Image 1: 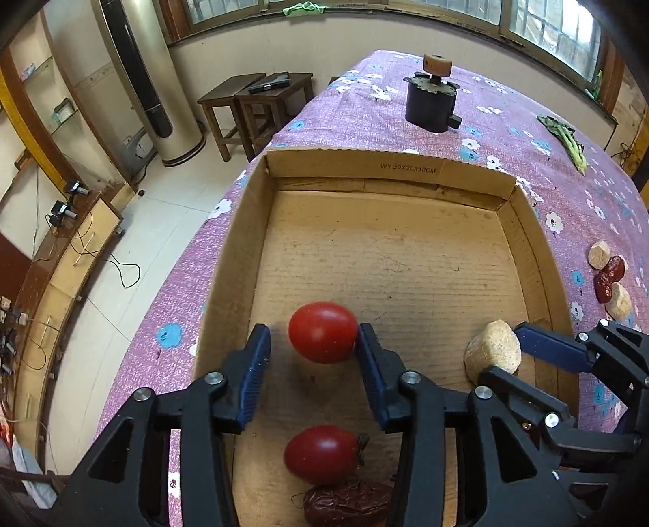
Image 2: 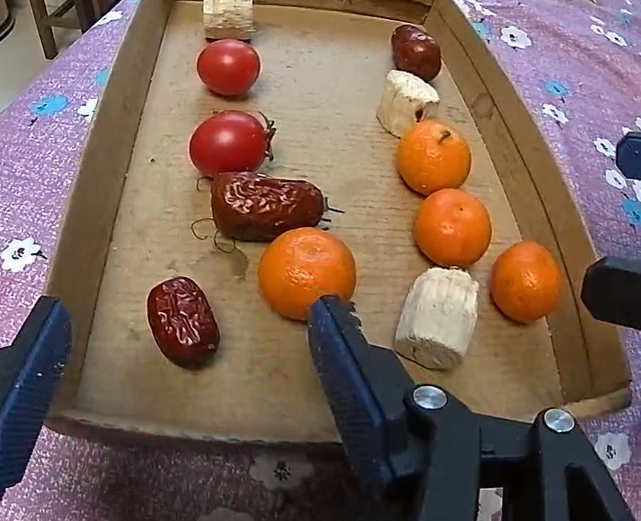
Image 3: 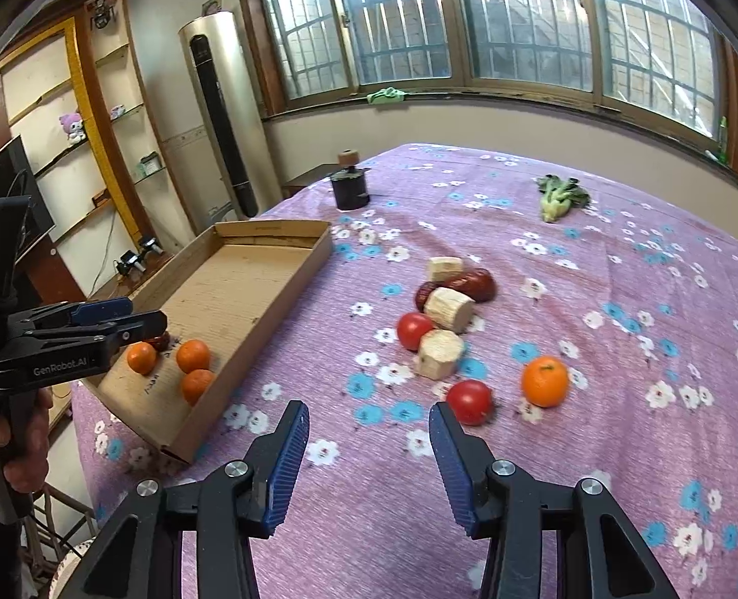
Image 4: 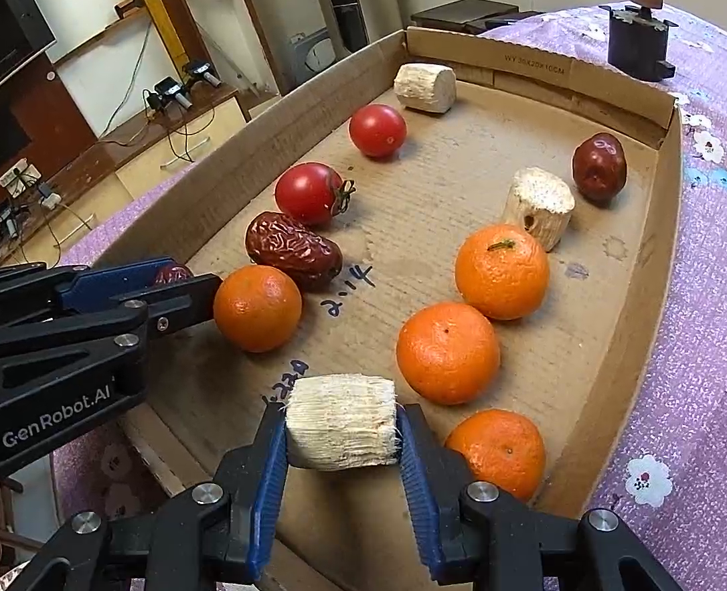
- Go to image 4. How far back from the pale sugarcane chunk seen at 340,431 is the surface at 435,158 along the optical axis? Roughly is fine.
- 11 cm.
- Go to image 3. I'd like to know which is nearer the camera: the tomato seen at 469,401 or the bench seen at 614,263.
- The tomato.
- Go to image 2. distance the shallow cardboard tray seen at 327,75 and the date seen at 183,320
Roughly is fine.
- 18 cm.
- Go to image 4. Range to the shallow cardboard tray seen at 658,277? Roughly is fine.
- 12 cm.
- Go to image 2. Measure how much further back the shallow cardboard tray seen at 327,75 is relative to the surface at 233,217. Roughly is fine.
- 9 cm.
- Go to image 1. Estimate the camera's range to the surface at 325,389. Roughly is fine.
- 12 cm.
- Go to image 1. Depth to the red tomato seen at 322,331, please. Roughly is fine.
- 11 cm.
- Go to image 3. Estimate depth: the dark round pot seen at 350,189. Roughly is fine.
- 47 cm.
